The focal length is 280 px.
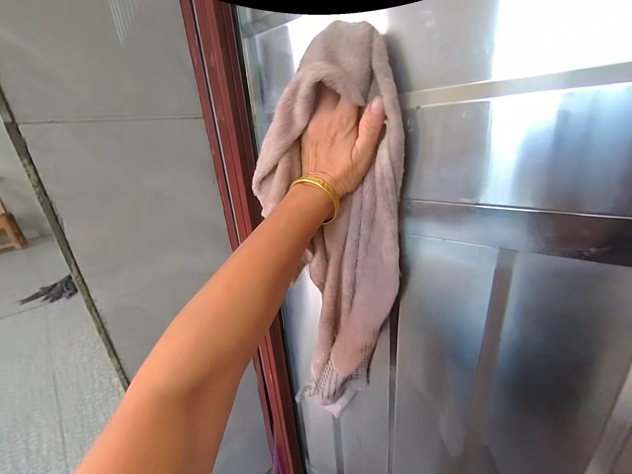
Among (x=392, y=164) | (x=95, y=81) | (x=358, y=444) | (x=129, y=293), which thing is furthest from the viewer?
(x=358, y=444)

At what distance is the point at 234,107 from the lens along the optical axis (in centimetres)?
34.9

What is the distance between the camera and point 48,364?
115.5 cm

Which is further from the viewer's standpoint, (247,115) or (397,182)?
(247,115)

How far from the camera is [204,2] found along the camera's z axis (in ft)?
1.04

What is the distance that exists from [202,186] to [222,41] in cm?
18.9

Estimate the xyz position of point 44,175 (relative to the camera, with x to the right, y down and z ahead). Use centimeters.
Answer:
(-28.9, -6.5, 29.4)

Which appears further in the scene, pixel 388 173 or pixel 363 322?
pixel 363 322

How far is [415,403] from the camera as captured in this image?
1.241 ft

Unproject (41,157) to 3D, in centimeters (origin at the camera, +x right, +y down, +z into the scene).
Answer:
(-28.7, -8.3, 28.8)

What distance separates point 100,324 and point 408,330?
40.2 cm

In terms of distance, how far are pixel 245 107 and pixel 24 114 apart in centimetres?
22.0

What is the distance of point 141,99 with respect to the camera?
339mm

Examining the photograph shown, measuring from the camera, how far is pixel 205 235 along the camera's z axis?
1.417 ft

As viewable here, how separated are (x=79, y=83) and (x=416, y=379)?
522 millimetres

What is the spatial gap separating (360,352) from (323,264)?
11.7 cm

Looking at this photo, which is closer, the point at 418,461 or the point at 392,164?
the point at 392,164

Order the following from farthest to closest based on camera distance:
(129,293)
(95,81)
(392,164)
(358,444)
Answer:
(358,444) > (129,293) > (95,81) > (392,164)

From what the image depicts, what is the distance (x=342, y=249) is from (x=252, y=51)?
272mm

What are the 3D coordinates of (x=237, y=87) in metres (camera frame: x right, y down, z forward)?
(-0.099, -0.187, 0.347)

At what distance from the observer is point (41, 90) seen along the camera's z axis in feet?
0.89

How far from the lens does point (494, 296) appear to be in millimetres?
277

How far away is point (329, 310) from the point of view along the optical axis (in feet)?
1.19
